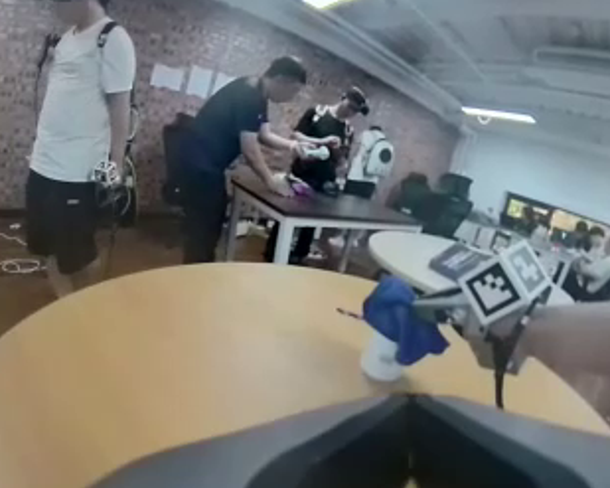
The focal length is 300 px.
1. What is the distance between the camera and the surface at (508,149)? Answer in a sentence.
The surface at (508,149) sits about 4.10m away.
2. Do you think the surface at (391,184) or the surface at (500,85) is closer to the camera? Answer in a sentence.
The surface at (500,85) sits closer.
3. Judging from the image, how far is the surface at (261,2) from the surface at (500,85)? Tell me briefly.
approx 3.06m
4. please estimate depth for the surface at (303,200)
Tell me briefly.
Depth: 1.80m.
5. Need the farther of the surface at (261,2) and the surface at (573,289) from the camera. Answer in a sentence.
It's the surface at (261,2).
6. I'd like the distance from the camera to the surface at (541,279). Answer in a sentence.
It's roughly 0.29m from the lens.
7. Any idea how far the surface at (303,200) is from the surface at (573,289)? Tell me briefly.
About 2.98m, straight-line.
